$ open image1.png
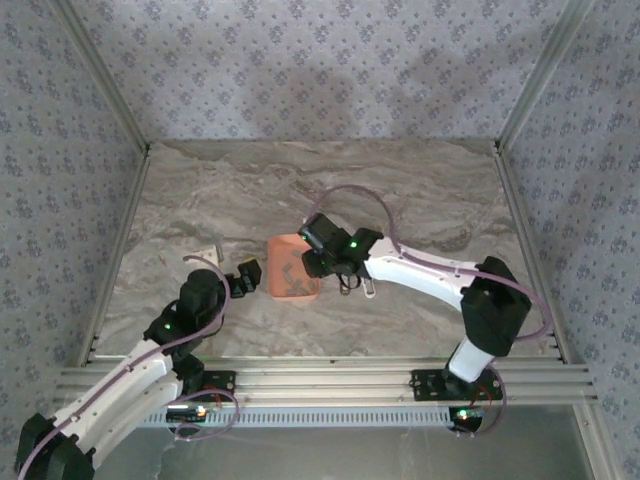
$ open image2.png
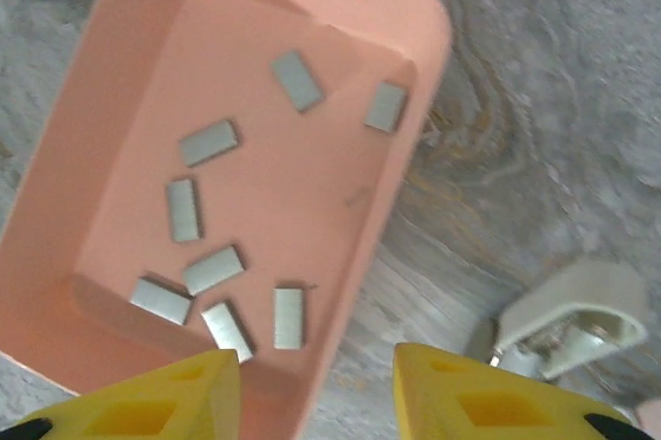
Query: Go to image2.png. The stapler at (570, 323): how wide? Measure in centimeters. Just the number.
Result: 3.1
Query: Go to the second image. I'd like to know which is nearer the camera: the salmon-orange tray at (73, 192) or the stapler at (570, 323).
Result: stapler
